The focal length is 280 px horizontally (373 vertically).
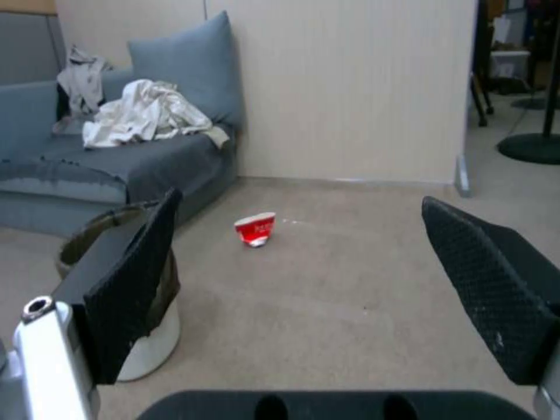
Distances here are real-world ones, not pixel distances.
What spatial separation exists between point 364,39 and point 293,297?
0.979m

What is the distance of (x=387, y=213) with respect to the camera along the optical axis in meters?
1.166

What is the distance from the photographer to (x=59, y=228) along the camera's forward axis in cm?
132.8

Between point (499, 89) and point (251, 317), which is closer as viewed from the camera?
point (251, 317)

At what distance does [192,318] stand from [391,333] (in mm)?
533

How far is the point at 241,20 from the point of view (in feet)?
4.853

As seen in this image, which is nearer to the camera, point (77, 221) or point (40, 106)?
point (77, 221)

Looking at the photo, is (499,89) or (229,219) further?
(499,89)

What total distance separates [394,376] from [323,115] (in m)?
1.075

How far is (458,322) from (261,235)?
661 millimetres

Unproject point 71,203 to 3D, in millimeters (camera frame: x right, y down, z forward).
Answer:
(-896, -25, 1220)

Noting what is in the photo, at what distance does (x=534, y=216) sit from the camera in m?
1.024

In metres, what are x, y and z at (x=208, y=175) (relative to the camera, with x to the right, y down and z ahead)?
(-0.344, -0.128, 1.388)

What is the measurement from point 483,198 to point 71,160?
172.1cm

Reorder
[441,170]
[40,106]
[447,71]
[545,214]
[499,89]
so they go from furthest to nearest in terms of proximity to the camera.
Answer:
[499,89]
[40,106]
[441,170]
[447,71]
[545,214]

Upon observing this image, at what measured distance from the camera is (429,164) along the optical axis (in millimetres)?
1343

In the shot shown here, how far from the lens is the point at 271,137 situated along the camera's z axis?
1.597 m

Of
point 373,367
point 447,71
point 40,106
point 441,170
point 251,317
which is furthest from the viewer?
point 40,106

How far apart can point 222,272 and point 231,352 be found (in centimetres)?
31.1

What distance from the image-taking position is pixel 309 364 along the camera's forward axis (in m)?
0.639

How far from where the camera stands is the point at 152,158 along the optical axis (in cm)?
112.1

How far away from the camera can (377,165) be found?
4.693 ft

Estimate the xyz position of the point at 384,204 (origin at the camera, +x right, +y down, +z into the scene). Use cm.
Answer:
(46.0, -2.1, 123.6)
